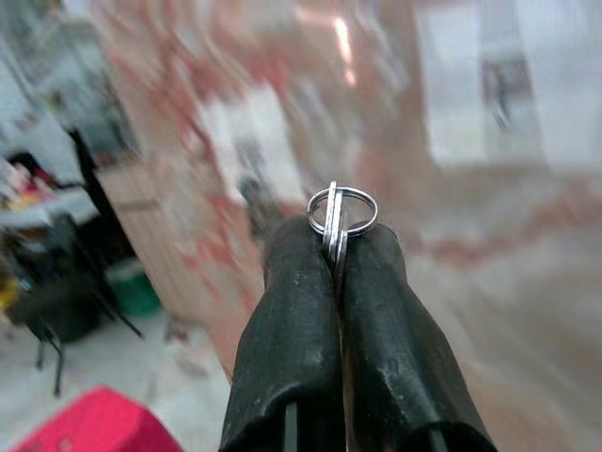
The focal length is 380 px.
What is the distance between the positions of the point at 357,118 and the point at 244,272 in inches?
9.16

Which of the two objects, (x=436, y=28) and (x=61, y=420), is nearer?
(x=436, y=28)

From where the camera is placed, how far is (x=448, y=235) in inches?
10.24

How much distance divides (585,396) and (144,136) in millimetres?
485

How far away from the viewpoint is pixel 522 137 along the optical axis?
209 millimetres

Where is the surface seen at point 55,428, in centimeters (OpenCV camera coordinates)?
(-52.8, 44.6, 79.9)

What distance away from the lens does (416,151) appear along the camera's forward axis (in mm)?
251

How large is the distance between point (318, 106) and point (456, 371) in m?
0.252

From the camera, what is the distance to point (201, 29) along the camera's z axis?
1.085 ft

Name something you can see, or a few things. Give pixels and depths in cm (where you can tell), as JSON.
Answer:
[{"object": "red stool", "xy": [94, 423], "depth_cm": 77.9}, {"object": "small silver key ring", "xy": [341, 211]}]

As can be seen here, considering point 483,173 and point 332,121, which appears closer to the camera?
point 483,173

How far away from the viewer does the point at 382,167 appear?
0.890 feet

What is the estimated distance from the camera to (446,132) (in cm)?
23.4

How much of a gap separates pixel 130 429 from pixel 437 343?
84.9cm

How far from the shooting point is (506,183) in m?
0.223

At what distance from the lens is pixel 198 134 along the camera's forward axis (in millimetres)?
388

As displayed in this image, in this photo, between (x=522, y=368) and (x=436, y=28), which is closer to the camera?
(x=436, y=28)

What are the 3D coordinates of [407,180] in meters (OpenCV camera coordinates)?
(0.074, -0.029, 0.263)
